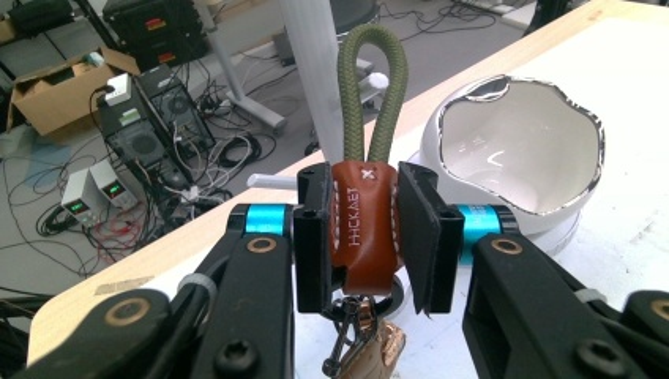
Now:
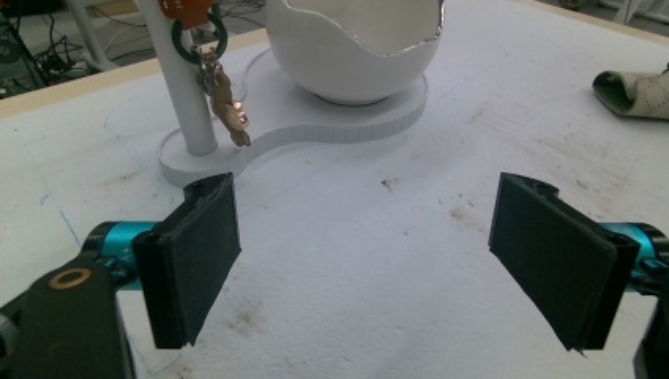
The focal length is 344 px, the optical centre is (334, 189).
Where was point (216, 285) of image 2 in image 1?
on the gripper
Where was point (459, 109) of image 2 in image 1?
[620, 223]
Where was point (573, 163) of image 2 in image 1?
out of view
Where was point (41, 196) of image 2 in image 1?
hidden
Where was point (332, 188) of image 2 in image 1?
hidden
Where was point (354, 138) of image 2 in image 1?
hidden
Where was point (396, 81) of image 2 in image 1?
[551, 225]
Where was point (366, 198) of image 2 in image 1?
hidden
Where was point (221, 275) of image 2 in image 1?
on the gripper
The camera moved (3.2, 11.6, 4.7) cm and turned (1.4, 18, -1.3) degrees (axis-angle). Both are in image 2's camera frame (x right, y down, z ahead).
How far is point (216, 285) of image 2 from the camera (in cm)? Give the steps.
Same point in image 1: it moves with the camera, so can't triangulate
Depth ~ 8.9 cm
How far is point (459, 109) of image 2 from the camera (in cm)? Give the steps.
Same point in image 1: (620, 223)
Lens distortion: small
Corrected for the turn = (620, 223) rotated by (-1.4, -18, 1.3) degrees = (471, 229)
Disparity in y = 229 - 109 = 120 px
Pixels from centre = 229 - 189 = 40 px
Depth = (focal length * move down - pixels from centre * move ahead) / disparity = (344 * 11.6 - 40 * 4.7) / 120 = (3990.4 - 188) / 120 = 3802.4 / 120 = 31.7 cm
